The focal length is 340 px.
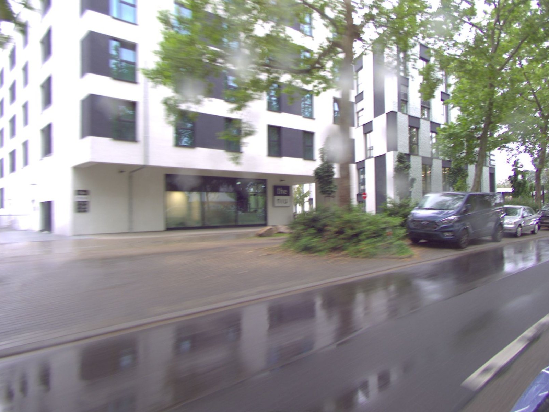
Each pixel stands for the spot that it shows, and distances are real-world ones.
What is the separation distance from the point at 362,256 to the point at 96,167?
1659 centimetres

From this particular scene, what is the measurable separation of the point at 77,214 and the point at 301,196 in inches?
1352

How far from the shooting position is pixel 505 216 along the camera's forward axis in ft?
46.1

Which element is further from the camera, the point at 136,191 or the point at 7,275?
the point at 136,191

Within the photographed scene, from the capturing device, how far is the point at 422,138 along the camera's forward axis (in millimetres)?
34378

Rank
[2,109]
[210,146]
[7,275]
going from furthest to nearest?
[2,109], [210,146], [7,275]

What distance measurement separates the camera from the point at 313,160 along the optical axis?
25521 mm

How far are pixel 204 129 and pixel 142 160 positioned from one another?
417 centimetres

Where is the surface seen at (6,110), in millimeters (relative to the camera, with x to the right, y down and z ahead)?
(-26438, -9041, 33935)

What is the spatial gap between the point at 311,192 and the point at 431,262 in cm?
4120

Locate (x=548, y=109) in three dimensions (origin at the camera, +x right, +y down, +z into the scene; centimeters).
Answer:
(1825, -618, 2236)

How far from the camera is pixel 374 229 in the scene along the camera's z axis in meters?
10.6

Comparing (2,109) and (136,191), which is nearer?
(136,191)

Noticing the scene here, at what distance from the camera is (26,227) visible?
89.7 ft

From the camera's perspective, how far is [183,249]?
11.4 metres

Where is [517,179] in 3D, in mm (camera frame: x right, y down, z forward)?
(28751, -3026, 39747)

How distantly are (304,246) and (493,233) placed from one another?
320 inches

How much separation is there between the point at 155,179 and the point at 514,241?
1924cm

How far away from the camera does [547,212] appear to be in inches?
782

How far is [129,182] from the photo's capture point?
2071cm

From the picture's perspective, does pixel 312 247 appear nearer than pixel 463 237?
Yes

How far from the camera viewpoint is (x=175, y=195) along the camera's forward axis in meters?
69.5

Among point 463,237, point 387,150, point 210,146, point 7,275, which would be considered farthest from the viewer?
point 387,150
